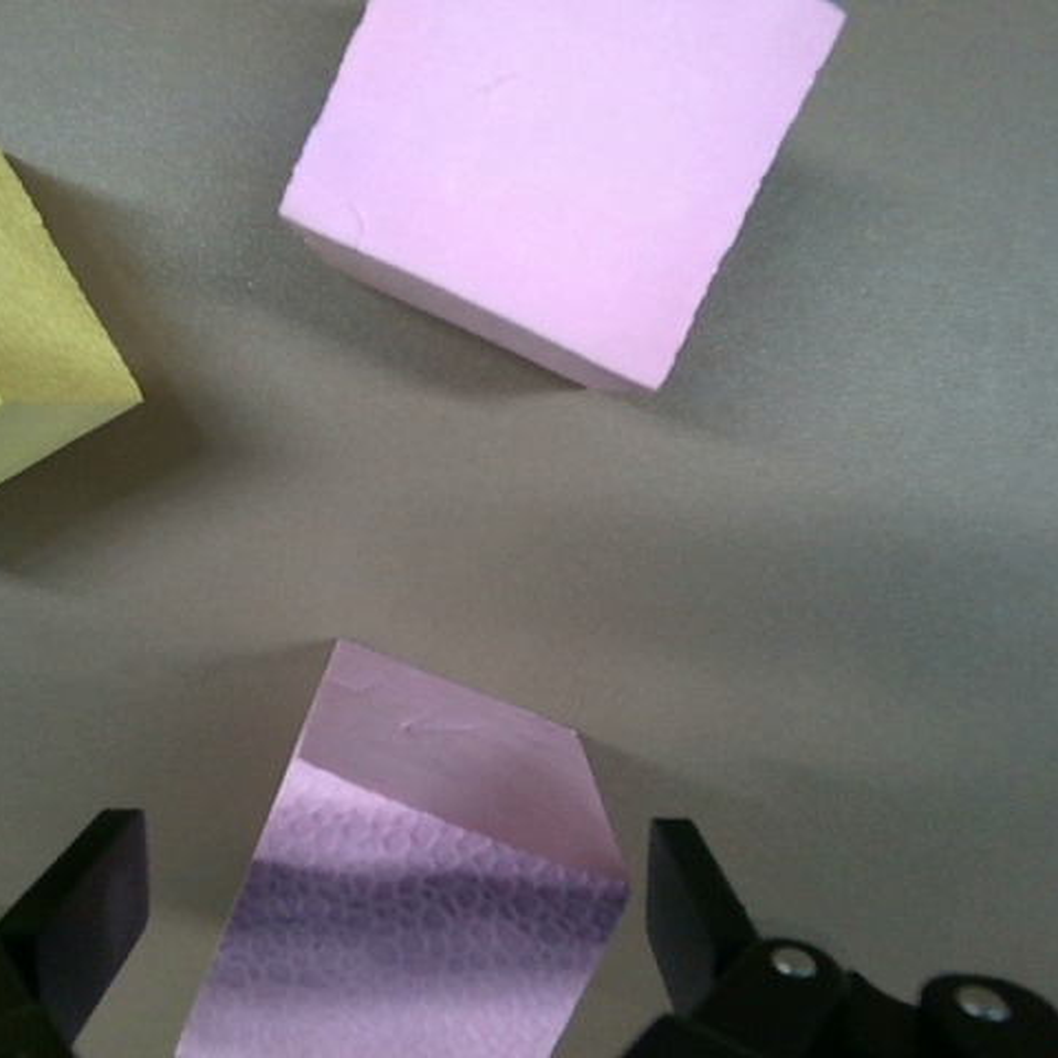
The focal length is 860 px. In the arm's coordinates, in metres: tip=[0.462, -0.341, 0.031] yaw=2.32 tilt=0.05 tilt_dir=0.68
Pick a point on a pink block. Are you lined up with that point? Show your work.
Pink block: at (428, 909)
Where the gripper would land: (398, 861)
Gap right in the image ≈ 0.007 m
Gap up in the image ≈ 0.007 m (measured parallel to the ground, though from here the point appears below the landing spot)
Image right, in the arm's axes = (cos(yaw), sin(yaw)) = (cos(2.32), sin(2.32)) = (-0.681, 0.732)
Image up, in the arm's axes = (-sin(yaw), cos(yaw)) = (-0.732, -0.681)
Move = gap right × image right + gap up × image up = 0.007 × (-0.681, 0.732) + 0.007 × (-0.732, -0.681) = (-0.010, 0.000) m
New position = tip + move = (0.462, -0.341) + (-0.010, 0.000) = (0.452, -0.341) m
Distance to move = √((-0.010)² + 0.000²) = 0.010 m
Lined up (within 0.02 m)? 0.010 < 0.02, so yes
